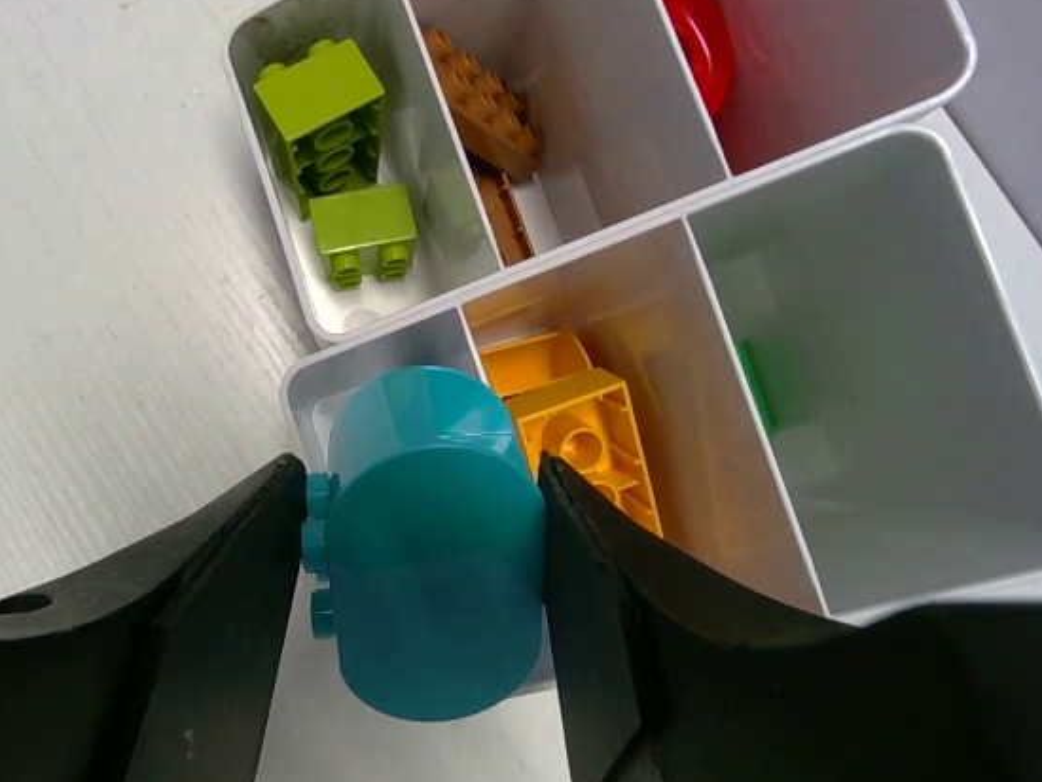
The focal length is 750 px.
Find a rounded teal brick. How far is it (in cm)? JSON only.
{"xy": [423, 589], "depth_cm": 13.0}
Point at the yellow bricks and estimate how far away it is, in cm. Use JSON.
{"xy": [574, 423], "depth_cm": 20.0}
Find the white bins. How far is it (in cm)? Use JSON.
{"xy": [673, 220], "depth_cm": 16.4}
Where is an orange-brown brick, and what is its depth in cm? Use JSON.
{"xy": [478, 101], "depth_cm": 22.9}
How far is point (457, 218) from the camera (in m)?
0.20
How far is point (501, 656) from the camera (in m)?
0.14
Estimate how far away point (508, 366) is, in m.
0.23
